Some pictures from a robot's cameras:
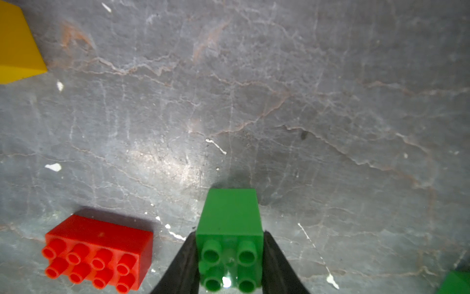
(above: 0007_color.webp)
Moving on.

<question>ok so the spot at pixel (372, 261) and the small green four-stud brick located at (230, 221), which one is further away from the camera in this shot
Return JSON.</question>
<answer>{"value": "spot at pixel (372, 261)"}</answer>
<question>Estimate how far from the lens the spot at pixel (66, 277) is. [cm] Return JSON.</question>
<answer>{"value_cm": 14.4}</answer>
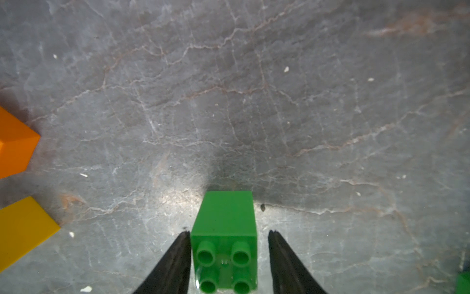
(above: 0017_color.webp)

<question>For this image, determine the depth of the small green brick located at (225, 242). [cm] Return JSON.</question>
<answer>{"value_cm": 7.7}</answer>
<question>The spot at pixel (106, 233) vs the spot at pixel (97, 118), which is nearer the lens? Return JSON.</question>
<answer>{"value": "spot at pixel (97, 118)"}</answer>
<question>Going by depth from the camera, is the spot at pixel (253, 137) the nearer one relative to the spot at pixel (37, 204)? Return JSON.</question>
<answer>{"value": true}</answer>
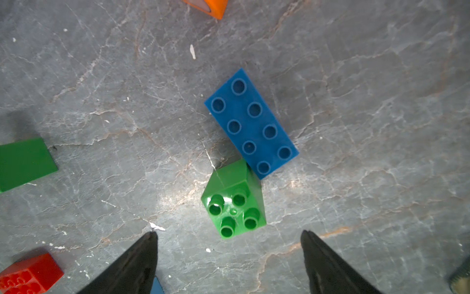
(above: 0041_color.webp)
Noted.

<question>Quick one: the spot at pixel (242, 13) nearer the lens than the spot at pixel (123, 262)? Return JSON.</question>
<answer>{"value": false}</answer>
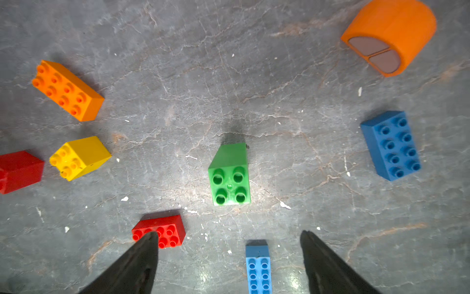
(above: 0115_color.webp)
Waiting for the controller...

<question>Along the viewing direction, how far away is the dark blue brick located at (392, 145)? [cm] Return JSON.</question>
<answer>{"value_cm": 17.1}</answer>
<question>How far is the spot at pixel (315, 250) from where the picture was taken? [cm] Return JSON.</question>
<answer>{"value_cm": 8.0}</answer>
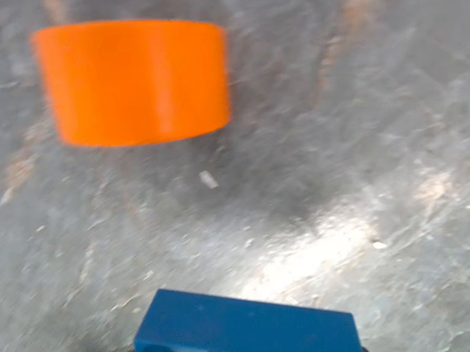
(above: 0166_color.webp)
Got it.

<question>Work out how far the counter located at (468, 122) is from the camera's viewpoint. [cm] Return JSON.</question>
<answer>{"value_cm": 10.6}</answer>
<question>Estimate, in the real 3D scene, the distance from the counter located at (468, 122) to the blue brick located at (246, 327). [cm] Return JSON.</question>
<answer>{"value_cm": 10.6}</answer>
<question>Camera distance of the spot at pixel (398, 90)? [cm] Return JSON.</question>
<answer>{"value_cm": 10.7}</answer>
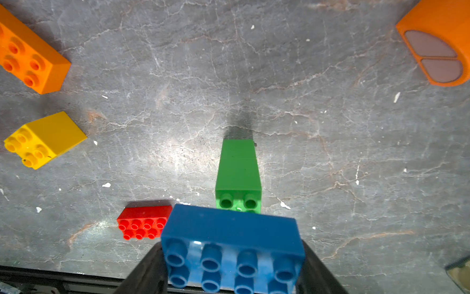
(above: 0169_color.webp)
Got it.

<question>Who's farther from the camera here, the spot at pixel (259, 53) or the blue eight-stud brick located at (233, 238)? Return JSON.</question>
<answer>{"value": "spot at pixel (259, 53)"}</answer>
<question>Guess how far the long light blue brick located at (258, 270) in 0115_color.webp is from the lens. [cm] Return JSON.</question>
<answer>{"value_cm": 21.8}</answer>
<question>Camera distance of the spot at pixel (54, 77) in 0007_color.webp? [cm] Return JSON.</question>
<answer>{"value_cm": 9.9}</answer>
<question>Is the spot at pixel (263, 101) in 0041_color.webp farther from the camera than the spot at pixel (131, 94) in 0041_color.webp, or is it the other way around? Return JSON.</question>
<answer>{"value": "spot at pixel (131, 94) in 0041_color.webp"}</answer>
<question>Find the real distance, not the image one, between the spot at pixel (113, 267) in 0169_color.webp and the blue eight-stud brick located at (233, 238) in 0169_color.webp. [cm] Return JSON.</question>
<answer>{"value_cm": 31.8}</answer>
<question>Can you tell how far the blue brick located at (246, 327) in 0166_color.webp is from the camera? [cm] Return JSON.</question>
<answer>{"value_cm": 8.0}</answer>
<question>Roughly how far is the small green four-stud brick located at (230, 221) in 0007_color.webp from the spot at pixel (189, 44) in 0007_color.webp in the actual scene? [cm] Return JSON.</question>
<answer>{"value_cm": 9.1}</answer>
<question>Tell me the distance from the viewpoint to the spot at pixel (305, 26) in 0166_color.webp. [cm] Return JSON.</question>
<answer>{"value_cm": 10.7}</answer>
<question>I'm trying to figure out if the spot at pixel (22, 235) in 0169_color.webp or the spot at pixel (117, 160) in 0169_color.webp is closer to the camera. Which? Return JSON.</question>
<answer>{"value": "spot at pixel (117, 160) in 0169_color.webp"}</answer>
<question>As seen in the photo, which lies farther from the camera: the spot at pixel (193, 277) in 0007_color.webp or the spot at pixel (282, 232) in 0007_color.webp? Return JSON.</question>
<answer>{"value": "spot at pixel (282, 232) in 0007_color.webp"}</answer>
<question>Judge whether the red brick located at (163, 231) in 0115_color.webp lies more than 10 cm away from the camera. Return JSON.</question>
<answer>{"value": true}</answer>
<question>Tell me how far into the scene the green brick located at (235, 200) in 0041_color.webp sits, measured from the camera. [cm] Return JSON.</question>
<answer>{"value_cm": 9.9}</answer>
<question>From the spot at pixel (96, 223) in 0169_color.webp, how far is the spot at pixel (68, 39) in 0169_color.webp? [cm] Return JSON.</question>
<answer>{"value_cm": 21.3}</answer>
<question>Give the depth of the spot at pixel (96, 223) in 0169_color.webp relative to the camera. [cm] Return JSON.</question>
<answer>{"value_cm": 24.3}</answer>
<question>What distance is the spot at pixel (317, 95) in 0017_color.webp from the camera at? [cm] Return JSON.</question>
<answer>{"value_cm": 9.4}</answer>
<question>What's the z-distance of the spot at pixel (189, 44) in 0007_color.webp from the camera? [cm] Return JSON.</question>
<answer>{"value_cm": 9.0}</answer>
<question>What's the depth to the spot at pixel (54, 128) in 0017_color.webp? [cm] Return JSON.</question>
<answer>{"value_cm": 10.9}</answer>
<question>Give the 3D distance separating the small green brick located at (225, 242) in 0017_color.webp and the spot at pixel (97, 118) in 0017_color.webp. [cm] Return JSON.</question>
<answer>{"value_cm": 10.6}</answer>
